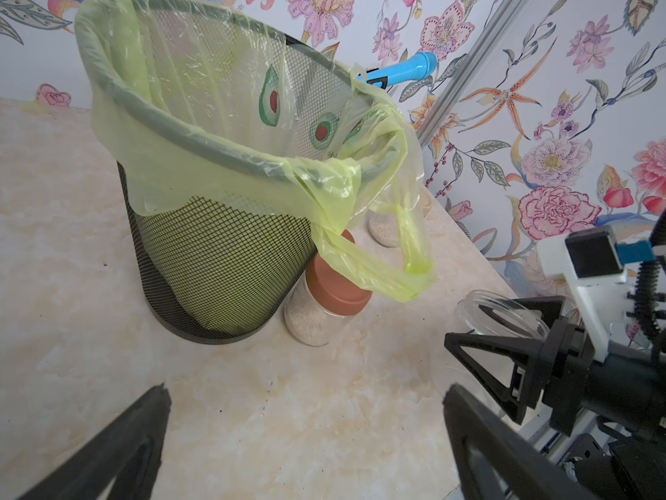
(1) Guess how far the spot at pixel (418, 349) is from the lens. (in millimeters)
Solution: 474mm
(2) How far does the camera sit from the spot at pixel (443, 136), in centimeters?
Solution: 90.8cm
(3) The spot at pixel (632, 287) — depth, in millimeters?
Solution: 220mm
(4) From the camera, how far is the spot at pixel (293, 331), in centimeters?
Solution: 37.4cm
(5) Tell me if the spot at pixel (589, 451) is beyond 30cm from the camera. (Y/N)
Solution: Y
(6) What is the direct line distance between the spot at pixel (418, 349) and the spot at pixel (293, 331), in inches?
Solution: 8.7in
